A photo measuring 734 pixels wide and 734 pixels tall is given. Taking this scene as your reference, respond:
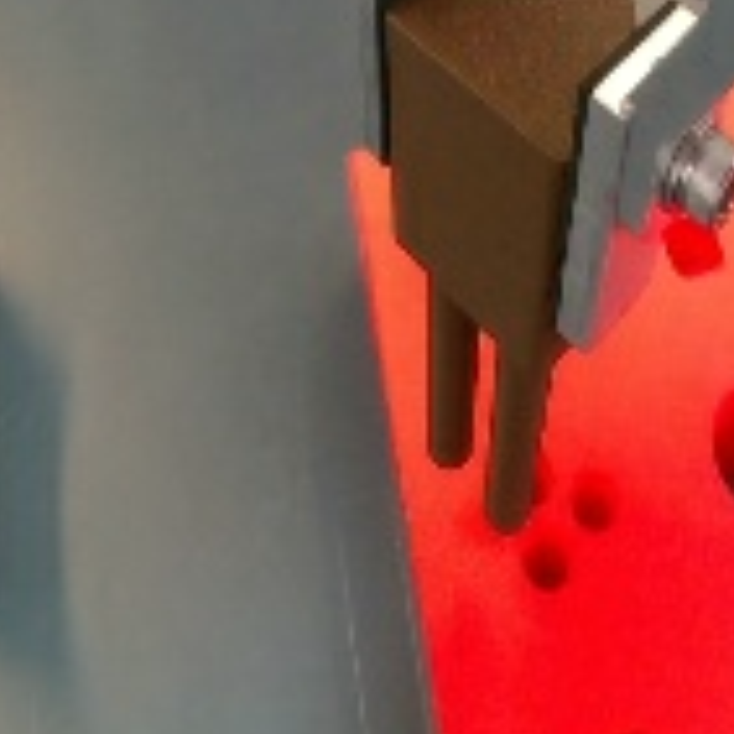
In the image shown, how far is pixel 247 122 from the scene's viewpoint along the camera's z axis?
38.1 centimetres

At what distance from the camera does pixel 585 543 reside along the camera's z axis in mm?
235

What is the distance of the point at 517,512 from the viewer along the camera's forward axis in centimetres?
18.9

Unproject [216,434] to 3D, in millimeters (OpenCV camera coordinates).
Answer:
(-57, 19, 319)

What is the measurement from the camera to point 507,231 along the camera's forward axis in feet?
0.42

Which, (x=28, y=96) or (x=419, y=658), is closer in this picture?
(x=419, y=658)

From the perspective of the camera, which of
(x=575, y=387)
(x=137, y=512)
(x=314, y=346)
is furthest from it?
(x=314, y=346)

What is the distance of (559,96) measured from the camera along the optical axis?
12.1 centimetres

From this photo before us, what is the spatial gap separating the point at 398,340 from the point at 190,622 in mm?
105

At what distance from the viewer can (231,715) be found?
277 millimetres

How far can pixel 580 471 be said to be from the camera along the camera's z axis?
0.24 meters

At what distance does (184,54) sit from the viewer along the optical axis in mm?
403

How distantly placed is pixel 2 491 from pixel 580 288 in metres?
0.26

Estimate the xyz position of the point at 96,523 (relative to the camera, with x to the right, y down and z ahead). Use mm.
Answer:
(-99, 43, 310)

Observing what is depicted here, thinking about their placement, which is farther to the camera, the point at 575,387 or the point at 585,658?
the point at 575,387

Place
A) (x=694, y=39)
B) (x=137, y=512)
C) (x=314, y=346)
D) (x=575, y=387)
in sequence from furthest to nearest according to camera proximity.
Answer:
1. (x=314, y=346)
2. (x=137, y=512)
3. (x=575, y=387)
4. (x=694, y=39)

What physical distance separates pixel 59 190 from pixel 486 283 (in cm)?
28.7

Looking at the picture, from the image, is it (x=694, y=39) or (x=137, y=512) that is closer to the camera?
(x=694, y=39)

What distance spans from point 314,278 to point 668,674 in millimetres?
187

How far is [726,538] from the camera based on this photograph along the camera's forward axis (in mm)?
230

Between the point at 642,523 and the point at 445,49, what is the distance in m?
0.15

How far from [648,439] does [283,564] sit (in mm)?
131

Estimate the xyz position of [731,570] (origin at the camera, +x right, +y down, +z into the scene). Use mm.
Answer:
(106, 44, 227)
